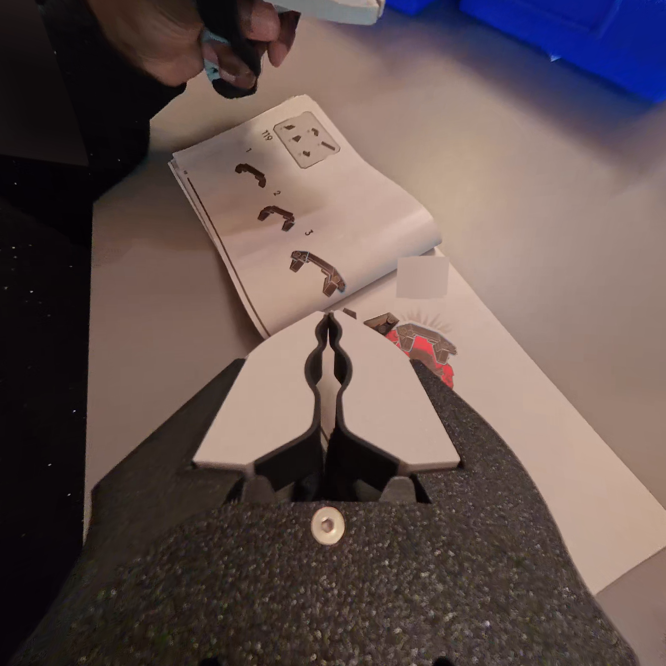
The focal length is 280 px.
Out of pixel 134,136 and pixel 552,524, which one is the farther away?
pixel 134,136
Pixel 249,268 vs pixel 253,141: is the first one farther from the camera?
Nope.
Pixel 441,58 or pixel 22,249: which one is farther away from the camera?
pixel 441,58
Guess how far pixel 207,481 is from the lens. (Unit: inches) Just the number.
2.4
